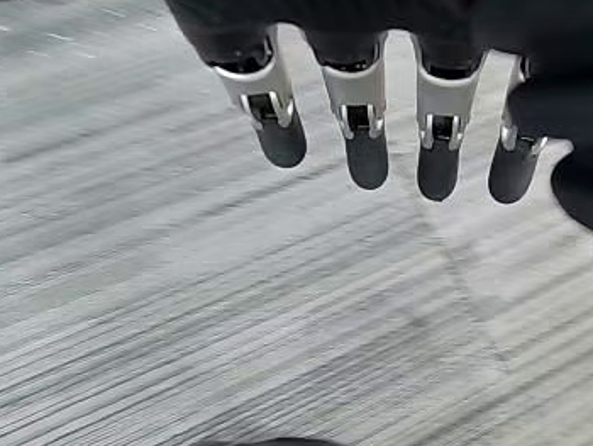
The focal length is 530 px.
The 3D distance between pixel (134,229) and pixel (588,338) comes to 55.0 centimeters.
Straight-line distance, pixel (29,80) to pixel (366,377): 51.2 centimeters.
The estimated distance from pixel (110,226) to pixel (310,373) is 27.6 centimeters.
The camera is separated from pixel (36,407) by 58.1 centimeters.
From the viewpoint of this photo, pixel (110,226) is 64.9 centimeters away.
